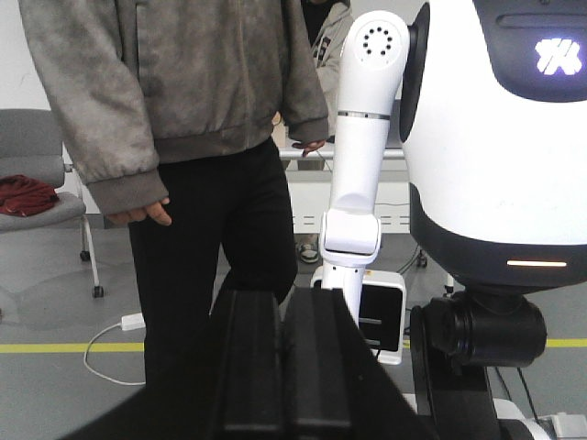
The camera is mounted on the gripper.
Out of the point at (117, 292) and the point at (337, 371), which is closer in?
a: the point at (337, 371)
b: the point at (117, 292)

a

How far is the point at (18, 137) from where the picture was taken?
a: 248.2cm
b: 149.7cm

a

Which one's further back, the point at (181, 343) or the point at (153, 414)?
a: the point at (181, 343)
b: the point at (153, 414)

a

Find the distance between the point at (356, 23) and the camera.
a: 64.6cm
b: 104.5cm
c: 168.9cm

a

